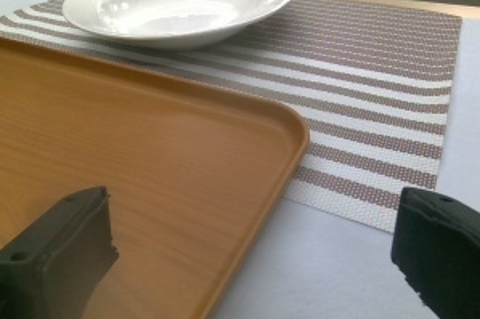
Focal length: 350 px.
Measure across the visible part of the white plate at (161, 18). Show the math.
Actual size ~ 16.0 cm
Edge pixels: (66, 19), (264, 19)
Apparent size = 264 - 66 = 198 px
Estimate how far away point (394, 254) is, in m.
0.105
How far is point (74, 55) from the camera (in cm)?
27.6
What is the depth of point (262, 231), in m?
0.166
